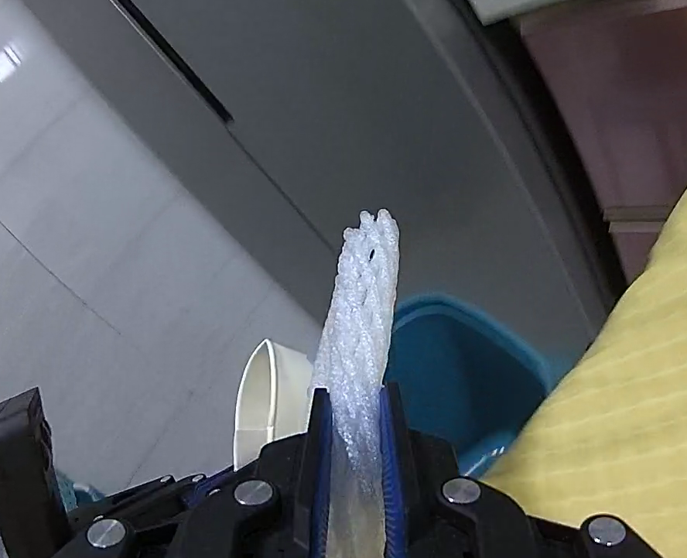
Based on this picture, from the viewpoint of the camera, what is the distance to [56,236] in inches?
41.61

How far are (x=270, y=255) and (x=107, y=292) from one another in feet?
1.489

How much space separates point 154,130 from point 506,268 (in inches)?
34.37

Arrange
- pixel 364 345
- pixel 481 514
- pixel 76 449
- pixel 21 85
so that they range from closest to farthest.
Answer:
1. pixel 481 514
2. pixel 364 345
3. pixel 21 85
4. pixel 76 449

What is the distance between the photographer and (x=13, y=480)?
0.136 m

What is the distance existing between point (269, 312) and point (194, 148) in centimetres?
58.3

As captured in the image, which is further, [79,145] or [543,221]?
[79,145]

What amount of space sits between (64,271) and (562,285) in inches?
44.39

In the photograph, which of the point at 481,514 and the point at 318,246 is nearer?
the point at 481,514

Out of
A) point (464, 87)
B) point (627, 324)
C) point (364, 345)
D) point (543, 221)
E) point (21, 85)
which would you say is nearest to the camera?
point (364, 345)

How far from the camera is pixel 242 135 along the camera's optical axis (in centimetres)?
85.8

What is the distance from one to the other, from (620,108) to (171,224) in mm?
1106

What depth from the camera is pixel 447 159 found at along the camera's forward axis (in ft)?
1.986

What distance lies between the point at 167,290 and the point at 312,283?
40.2cm

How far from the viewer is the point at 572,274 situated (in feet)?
2.170

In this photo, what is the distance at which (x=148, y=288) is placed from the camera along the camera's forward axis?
121.3 centimetres

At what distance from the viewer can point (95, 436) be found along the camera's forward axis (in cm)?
113.0

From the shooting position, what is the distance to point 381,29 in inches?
19.33

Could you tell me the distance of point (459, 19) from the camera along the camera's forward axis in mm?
491

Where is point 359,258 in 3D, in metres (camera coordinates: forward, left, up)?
(0.158, -0.005, 0.007)

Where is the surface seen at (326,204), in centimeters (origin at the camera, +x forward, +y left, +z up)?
(88.7, 3.1, 14.0)

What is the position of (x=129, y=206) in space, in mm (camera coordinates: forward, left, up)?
(1163, 568, 194)

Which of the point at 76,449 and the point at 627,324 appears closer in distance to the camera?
the point at 627,324
